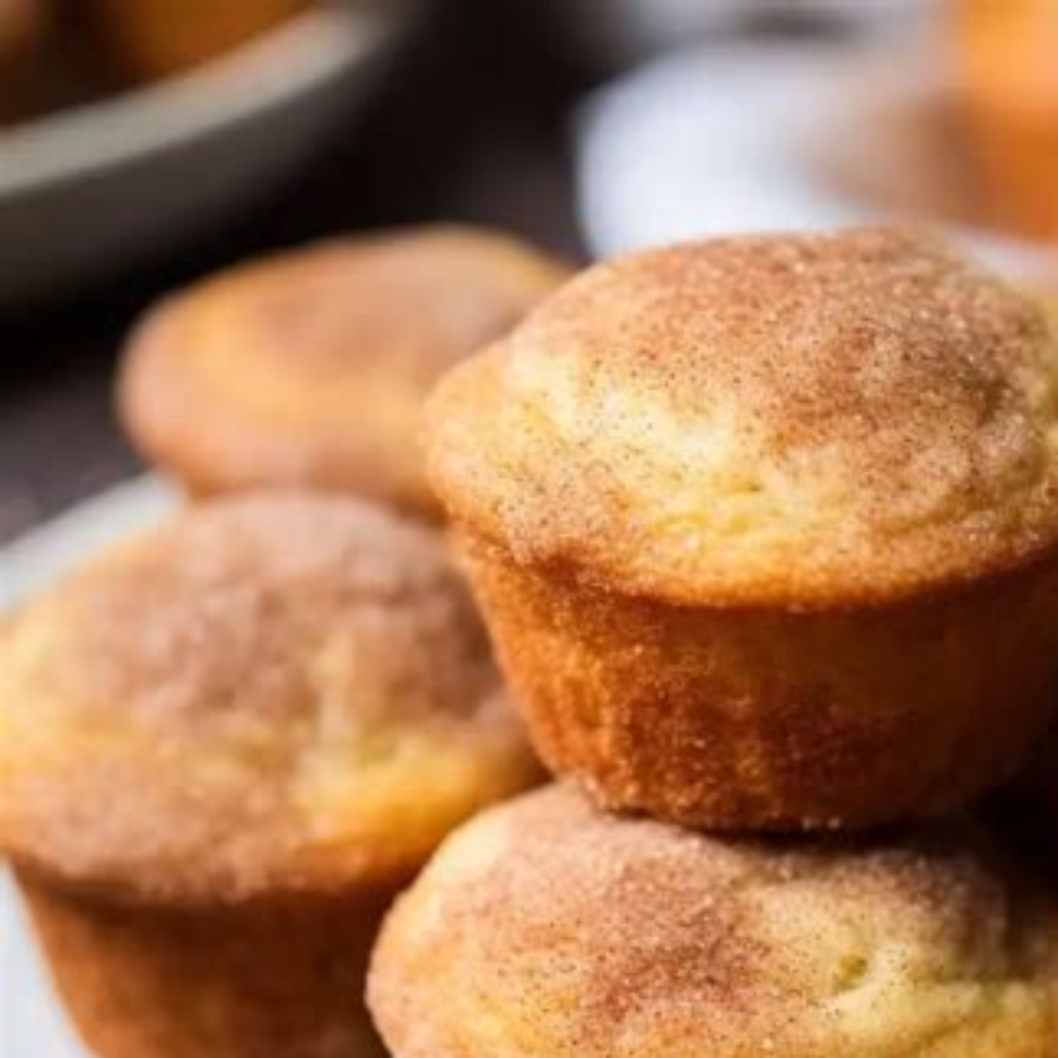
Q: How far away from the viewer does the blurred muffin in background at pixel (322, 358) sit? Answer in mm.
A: 470 mm
